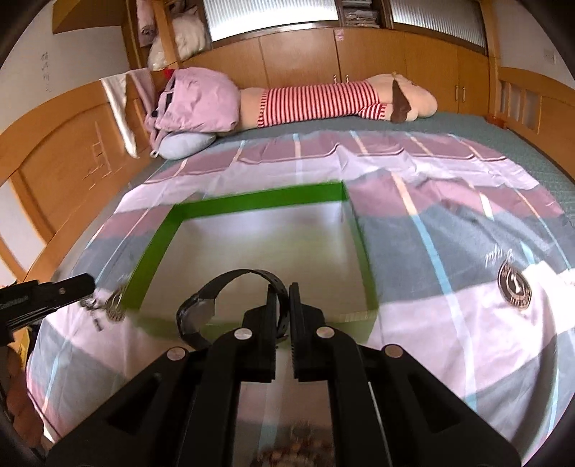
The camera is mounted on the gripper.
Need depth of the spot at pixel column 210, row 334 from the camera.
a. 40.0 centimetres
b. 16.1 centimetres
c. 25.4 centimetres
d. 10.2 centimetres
b
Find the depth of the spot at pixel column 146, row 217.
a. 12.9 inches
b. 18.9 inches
b
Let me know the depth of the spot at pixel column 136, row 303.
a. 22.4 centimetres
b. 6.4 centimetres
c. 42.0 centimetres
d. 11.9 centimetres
a
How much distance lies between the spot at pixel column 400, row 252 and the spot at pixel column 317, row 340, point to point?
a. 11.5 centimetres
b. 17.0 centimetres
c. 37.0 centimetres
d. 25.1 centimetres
d
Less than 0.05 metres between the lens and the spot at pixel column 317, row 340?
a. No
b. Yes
a
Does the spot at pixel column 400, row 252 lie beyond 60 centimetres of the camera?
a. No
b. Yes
a
